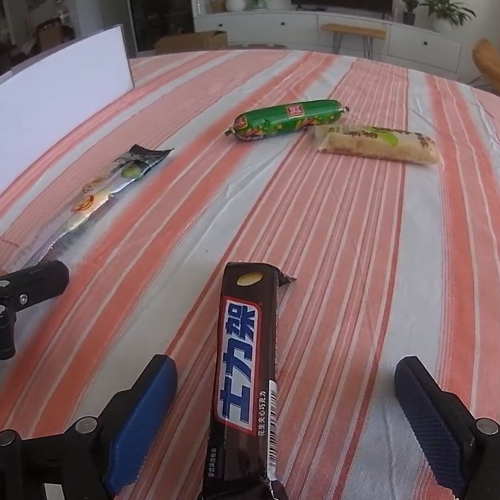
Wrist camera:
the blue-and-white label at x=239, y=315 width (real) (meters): 0.013
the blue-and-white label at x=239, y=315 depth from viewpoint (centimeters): 11.5
